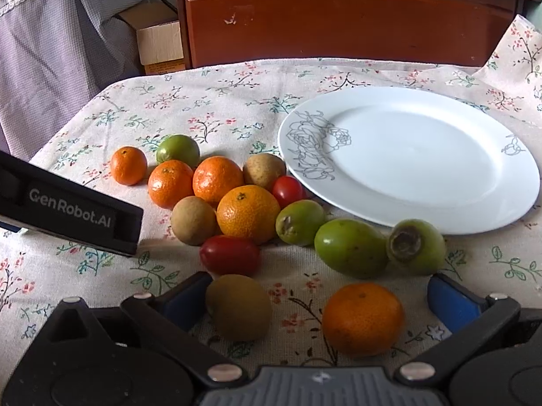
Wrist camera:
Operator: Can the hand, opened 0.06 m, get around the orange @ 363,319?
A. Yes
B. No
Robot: A
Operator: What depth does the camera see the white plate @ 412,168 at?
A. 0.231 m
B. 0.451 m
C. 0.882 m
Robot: A
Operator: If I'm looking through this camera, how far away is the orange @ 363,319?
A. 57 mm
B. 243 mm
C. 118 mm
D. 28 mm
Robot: C
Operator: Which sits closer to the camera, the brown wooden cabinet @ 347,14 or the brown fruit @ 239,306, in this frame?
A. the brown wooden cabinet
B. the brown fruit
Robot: B
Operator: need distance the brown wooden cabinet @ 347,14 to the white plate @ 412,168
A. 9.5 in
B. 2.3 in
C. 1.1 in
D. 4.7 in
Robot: A
